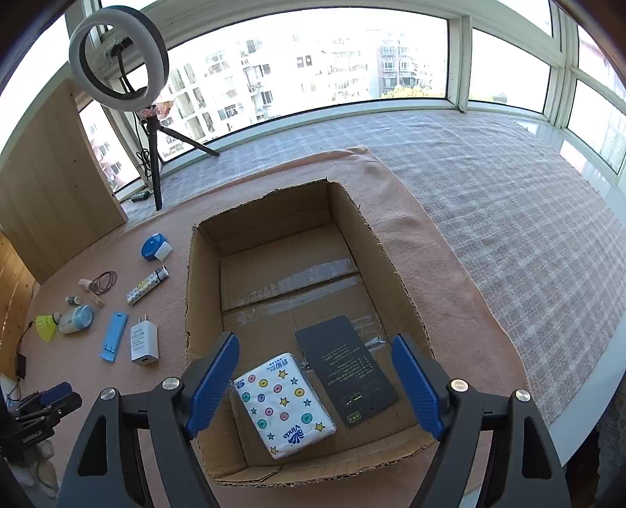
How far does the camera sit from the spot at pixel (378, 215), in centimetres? Looks like 29.6 cm.
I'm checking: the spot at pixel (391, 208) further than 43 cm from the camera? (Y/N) N.
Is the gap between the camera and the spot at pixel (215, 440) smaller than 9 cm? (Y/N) N.
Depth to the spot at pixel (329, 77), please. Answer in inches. Around 17.9 in.
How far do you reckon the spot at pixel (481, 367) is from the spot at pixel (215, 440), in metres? Roughly 0.239 m in a straight line.
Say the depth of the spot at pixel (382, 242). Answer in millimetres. The spot at pixel (382, 242) sits about 271 mm away.
